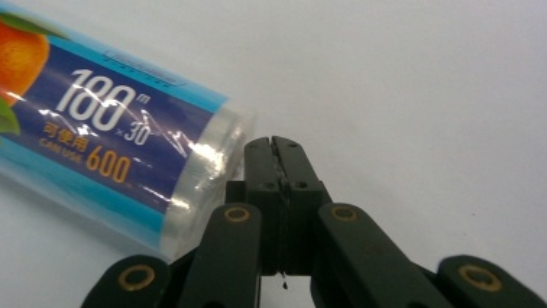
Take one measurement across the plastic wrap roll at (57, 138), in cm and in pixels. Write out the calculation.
Actual size ≈ 5.2 cm
Edges: (35, 190), (98, 44)
Size in pixels = sqrt((98 - 35)^2 + (190 - 44)^2) = 159 px
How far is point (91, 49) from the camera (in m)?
0.100
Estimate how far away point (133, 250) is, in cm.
13.8
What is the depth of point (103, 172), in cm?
8.9
